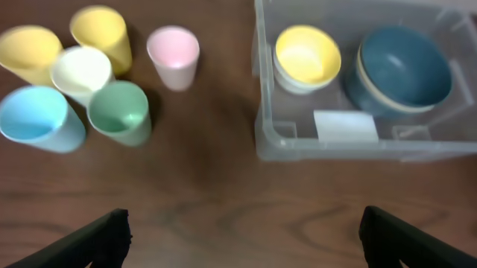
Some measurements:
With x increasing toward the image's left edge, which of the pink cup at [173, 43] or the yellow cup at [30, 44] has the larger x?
the yellow cup
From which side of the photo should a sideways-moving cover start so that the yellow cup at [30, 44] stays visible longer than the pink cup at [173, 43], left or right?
right
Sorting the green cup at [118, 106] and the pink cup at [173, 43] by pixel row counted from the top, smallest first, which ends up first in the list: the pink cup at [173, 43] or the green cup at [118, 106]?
the pink cup
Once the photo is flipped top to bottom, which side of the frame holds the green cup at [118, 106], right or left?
left
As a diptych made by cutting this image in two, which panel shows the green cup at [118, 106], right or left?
left
